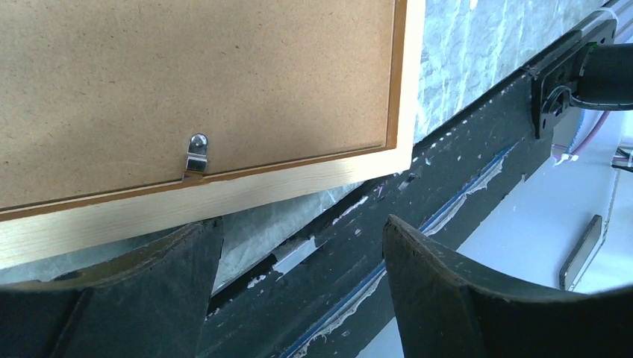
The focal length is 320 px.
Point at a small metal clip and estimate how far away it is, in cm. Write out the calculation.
Position in the image: (198, 143)
Opposite edges: (193, 179), (201, 133)
Span in the image = sqrt((201 - 193)^2 + (179 - 133)^2) = 47 px
True span ≈ 1.9 cm
Depth = focal length * true span / span in the image = 320 * 1.9 / 47 = 12.9 cm
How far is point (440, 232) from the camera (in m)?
0.269
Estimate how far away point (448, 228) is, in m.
0.276
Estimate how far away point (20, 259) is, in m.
0.106
